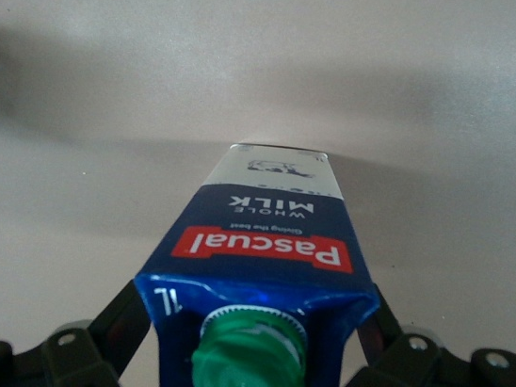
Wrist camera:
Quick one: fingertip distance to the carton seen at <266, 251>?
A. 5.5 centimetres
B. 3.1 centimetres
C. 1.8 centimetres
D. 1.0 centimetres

A.

